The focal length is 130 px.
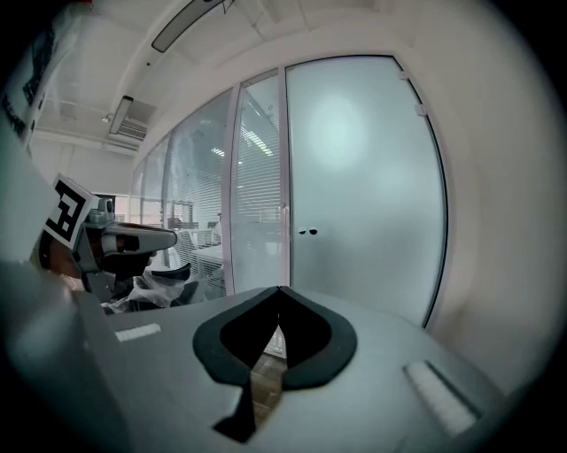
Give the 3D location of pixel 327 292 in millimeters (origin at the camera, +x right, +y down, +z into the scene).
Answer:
(234, 378, 646)

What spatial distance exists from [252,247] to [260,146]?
61.6cm

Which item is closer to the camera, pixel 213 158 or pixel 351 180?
pixel 351 180

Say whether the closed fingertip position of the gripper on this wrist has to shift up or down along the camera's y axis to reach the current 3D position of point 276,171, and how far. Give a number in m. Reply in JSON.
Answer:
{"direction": "up", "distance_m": 0.332}

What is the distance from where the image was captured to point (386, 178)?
0.53 metres

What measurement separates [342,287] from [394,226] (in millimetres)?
393

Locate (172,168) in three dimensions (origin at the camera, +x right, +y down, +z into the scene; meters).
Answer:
(-1.188, -0.569, 1.135)

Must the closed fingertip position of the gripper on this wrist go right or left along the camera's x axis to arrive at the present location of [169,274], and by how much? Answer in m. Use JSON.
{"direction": "left", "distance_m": 0.534}

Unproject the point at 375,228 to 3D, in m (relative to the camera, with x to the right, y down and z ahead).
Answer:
(0.431, 0.034, 0.557)

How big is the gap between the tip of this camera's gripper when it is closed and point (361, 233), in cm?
60.6

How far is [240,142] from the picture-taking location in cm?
79.8

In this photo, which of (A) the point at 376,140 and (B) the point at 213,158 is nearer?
(A) the point at 376,140

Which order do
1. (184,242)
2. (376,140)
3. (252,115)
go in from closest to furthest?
(376,140) < (252,115) < (184,242)

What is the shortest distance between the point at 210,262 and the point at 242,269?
310mm

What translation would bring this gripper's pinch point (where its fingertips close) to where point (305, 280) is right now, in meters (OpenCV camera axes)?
(0.126, 0.272, 0.584)

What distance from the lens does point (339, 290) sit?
2.042 feet

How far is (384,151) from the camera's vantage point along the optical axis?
1.703 ft

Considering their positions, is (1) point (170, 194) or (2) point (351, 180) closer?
(2) point (351, 180)

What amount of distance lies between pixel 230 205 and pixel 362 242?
2.588 ft

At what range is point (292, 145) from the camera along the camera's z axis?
0.69 meters

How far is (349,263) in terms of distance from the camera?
604 mm

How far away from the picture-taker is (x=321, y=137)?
24.94 inches

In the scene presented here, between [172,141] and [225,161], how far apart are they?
112.3 cm

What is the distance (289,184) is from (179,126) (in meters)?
1.62

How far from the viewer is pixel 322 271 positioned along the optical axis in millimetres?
654

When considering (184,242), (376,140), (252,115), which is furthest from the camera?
(184,242)

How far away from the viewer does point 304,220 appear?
2.249 ft
